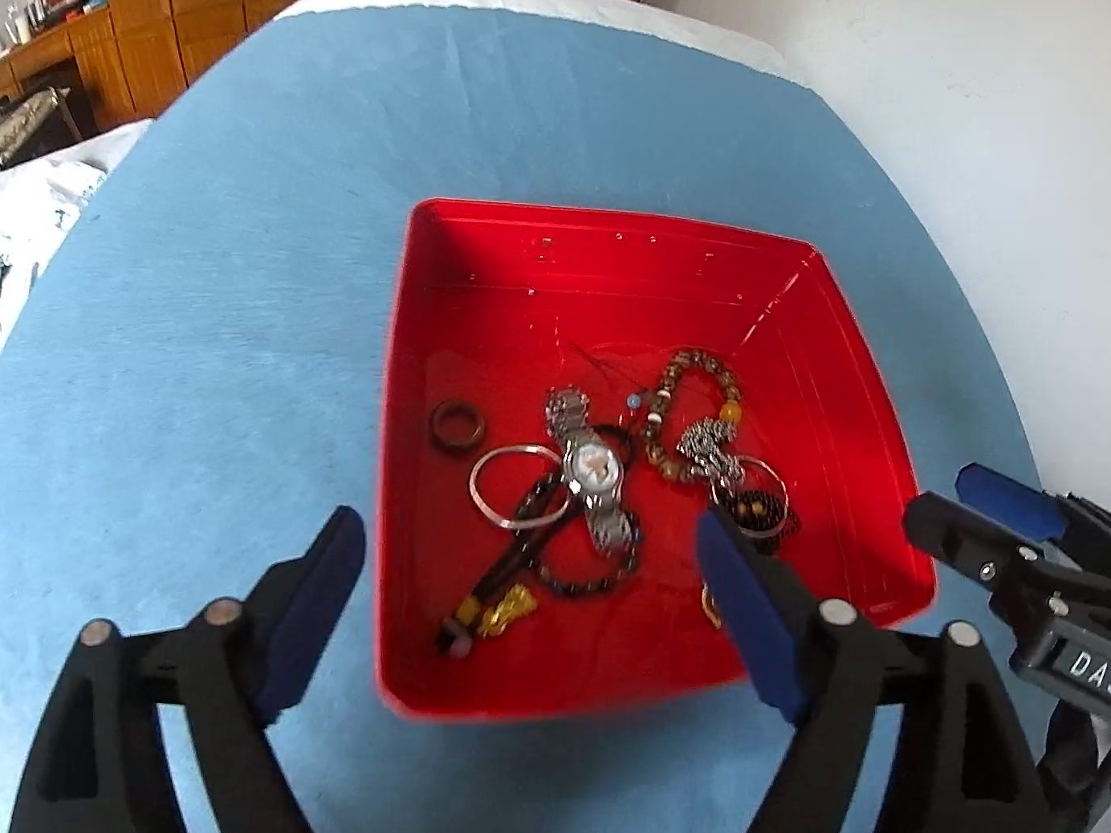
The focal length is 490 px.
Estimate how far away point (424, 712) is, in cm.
12.5
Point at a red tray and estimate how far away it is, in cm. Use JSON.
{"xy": [512, 300], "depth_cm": 29.4}
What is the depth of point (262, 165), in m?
0.337
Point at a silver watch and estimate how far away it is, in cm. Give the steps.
Position in the image: (592, 467)
Edges: (565, 388), (620, 551)
Apparent span = √((620 − 565)² + (551 − 388)²) = 172 px
Actual span ≈ 8.2 cm
Distance from the camera = focal length × actual span / apparent span = 490 × 8.2 / 172 = 23.4 cm
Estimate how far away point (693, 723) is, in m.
0.184
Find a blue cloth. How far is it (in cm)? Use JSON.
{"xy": [173, 423], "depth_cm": 22.1}
